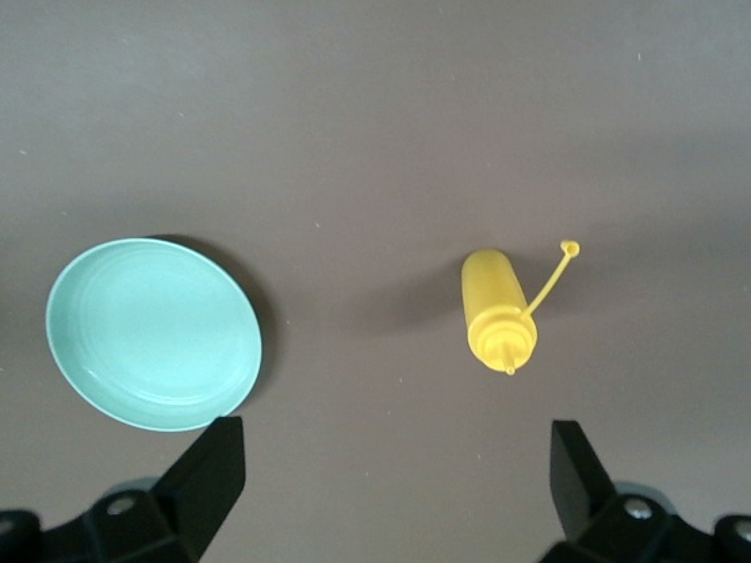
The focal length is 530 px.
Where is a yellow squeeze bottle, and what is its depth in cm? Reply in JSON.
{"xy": [504, 333], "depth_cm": 34.8}
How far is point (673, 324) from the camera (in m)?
0.51
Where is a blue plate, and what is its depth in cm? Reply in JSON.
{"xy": [154, 336], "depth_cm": 50.5}
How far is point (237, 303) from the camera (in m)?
0.49
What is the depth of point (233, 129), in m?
0.46
